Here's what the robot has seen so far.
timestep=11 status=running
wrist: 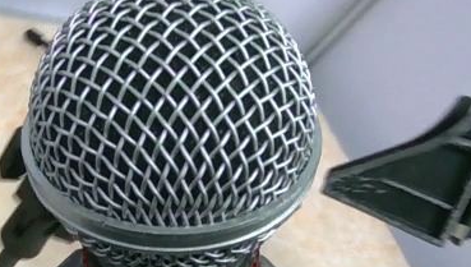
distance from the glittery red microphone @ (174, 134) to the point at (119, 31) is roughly 2cm
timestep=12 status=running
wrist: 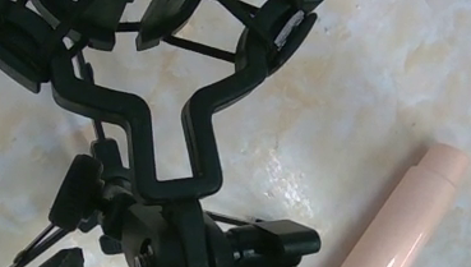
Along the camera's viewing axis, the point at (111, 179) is 16cm out.
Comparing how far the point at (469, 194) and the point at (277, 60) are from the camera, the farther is the point at (469, 194).
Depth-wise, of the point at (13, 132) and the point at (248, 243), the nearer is the point at (248, 243).
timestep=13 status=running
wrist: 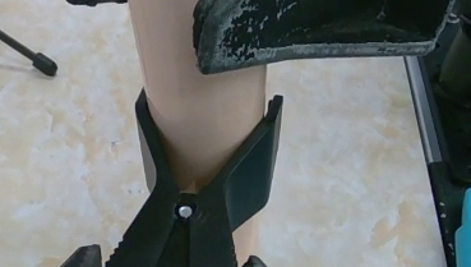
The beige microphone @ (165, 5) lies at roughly 12cm from the camera.
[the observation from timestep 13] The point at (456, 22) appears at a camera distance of 55cm.
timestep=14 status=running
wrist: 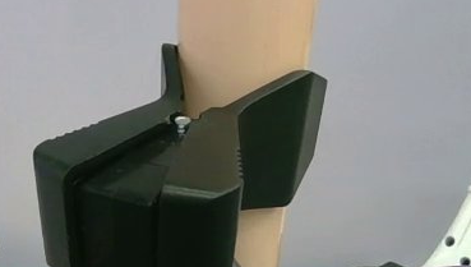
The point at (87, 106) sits 75cm from the camera.
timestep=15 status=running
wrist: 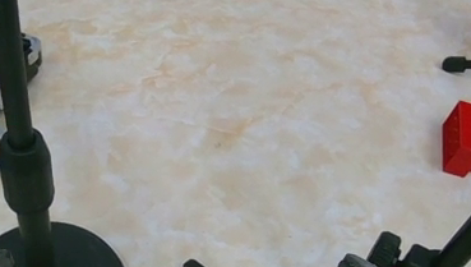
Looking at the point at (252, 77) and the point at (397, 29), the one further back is the point at (397, 29).
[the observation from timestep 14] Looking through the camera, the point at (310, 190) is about 75cm away.
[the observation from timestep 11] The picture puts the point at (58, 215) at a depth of 9cm.
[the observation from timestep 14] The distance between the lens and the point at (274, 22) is 13cm.
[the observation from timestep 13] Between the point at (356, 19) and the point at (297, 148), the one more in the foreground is the point at (356, 19).
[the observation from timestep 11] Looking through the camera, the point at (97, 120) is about 9cm away.
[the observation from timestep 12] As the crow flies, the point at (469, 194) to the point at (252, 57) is 30cm.
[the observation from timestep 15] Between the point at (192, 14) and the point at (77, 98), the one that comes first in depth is the point at (77, 98).
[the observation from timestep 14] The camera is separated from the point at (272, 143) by 13cm.
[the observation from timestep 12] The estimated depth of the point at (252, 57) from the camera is 13cm.
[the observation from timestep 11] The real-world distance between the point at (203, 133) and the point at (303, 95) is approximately 2cm.
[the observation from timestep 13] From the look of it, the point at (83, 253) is 14cm from the camera.
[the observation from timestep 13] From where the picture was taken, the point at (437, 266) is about 40cm away.
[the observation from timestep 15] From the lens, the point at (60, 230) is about 37cm away.
